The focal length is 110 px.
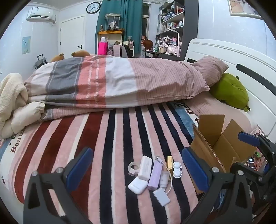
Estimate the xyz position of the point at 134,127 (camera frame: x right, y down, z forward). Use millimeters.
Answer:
(-15, 47, 460)

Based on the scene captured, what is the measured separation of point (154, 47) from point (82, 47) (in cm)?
201.4

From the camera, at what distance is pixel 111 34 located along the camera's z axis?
203.1 cm

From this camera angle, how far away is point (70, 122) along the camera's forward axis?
44.0cm

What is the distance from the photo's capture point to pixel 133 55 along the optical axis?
2358 millimetres

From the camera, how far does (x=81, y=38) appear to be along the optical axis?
79.60 inches

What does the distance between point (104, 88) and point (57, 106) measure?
28.2 centimetres

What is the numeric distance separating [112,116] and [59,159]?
0.32m

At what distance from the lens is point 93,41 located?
2153 millimetres

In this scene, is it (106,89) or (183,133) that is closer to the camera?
(183,133)

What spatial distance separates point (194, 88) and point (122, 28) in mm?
2589

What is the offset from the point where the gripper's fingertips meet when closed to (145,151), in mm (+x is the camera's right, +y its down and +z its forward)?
(29, 88, 229)

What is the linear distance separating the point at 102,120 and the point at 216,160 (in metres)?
0.46

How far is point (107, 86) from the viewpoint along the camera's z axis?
1.685 ft

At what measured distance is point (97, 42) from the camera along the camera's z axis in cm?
202.4

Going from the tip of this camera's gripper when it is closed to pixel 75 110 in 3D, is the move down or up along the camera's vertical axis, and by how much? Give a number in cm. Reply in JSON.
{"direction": "up", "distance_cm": 6.6}

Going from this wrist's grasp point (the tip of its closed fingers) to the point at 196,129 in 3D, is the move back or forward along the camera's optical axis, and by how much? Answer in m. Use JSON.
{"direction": "forward", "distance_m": 0.089}

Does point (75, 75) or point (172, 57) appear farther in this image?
point (172, 57)

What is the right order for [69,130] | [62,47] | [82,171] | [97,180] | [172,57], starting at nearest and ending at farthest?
[82,171]
[97,180]
[69,130]
[172,57]
[62,47]

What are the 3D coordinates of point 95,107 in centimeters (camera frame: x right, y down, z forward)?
(-20.9, -4.5, 50.1)

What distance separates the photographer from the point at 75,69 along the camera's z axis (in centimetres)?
49.7

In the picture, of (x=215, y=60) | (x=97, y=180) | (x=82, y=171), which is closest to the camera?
(x=82, y=171)

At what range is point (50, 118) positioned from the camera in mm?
417

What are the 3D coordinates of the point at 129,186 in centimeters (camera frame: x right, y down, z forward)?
(-2.2, 19.2, 24.3)

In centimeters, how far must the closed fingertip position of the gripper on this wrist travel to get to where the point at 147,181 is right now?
19.7

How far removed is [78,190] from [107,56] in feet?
2.43

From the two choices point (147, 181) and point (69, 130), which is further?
point (69, 130)
